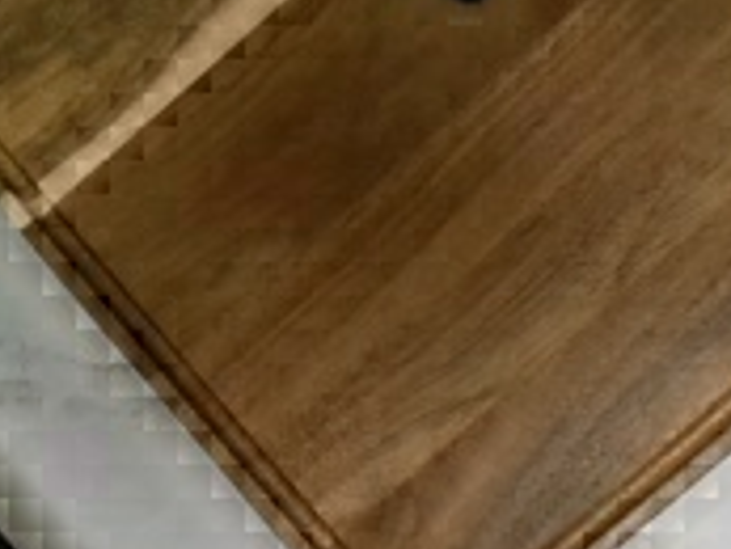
- true distance the dark tray near <597, 268> to the spot at <348, 546>: 5.1 inches
- d(the spot at <10, 479>, the spot at <454, 529>): 6.5 inches
- camera-to-dark tray near <597, 268> distance: 17.7 inches
- the spot at <348, 546> distance from lens: 17.7 inches
- range the spot at <238, 399> to the spot at <420, 352>: 2.6 inches
- camera-to-spot at <454, 529> distance: 17.5 inches
- the spot at <530, 352> ↔ the spot at <52, 247> distance: 7.0 inches
